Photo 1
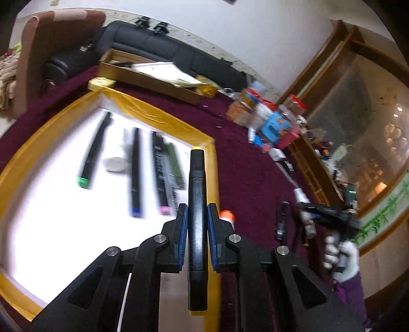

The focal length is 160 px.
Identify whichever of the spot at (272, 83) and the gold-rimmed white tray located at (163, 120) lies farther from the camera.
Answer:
The spot at (272, 83)
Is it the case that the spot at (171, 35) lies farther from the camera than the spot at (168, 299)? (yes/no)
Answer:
Yes
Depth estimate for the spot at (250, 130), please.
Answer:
54.5 centimeters
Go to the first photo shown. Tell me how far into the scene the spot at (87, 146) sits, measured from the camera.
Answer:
17.6 centimeters
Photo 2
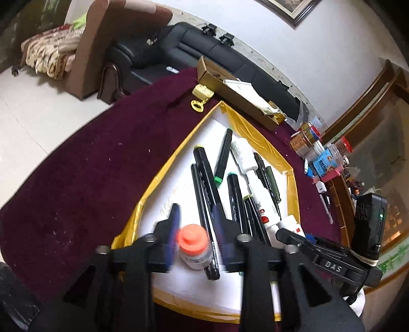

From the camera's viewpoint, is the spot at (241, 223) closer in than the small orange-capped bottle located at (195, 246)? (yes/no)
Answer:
No
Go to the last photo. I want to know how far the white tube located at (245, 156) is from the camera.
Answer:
24.7 centimeters
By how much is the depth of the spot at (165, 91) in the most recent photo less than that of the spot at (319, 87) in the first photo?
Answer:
83.4 centimeters
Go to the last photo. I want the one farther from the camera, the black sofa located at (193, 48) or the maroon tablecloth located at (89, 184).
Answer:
The black sofa
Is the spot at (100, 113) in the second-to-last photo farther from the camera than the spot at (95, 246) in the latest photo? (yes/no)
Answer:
Yes
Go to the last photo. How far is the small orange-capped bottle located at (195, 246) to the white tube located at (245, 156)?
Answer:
18.6 centimeters
